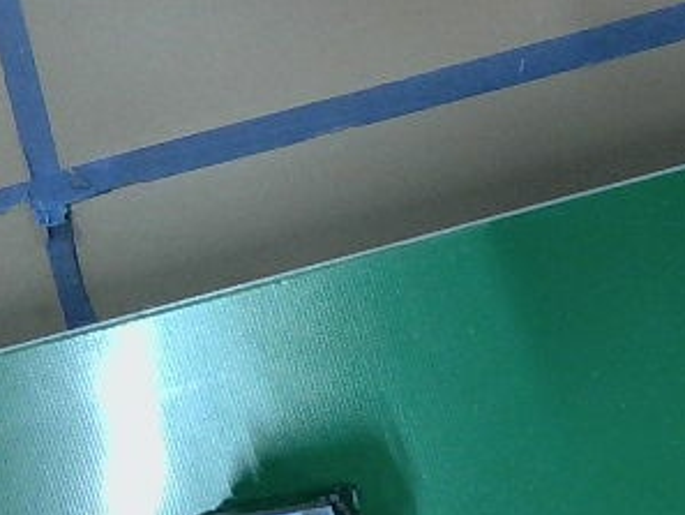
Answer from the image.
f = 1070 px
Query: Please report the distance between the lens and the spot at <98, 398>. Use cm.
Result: Around 25.8 cm.
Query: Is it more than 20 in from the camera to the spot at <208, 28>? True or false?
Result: False
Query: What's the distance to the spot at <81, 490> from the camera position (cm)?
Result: It's about 25.9 cm away.
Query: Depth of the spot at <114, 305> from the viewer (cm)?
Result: Its depth is about 32.8 cm.
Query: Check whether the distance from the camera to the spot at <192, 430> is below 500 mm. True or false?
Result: True
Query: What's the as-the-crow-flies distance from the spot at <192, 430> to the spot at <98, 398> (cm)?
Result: Looks like 2.3 cm.
